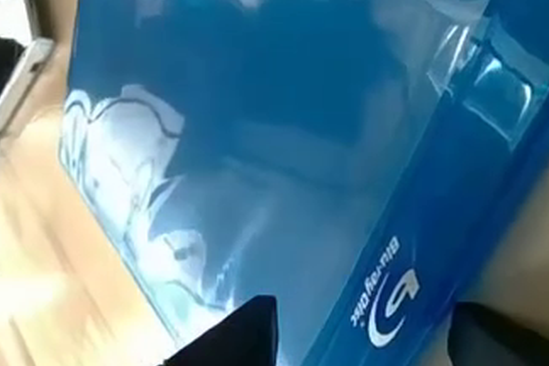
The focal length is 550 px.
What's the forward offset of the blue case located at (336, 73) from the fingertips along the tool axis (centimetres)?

About 2.5 cm.

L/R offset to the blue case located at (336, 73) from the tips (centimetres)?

0.8 cm to the left.

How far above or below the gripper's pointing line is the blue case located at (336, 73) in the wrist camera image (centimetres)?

4.7 cm up.

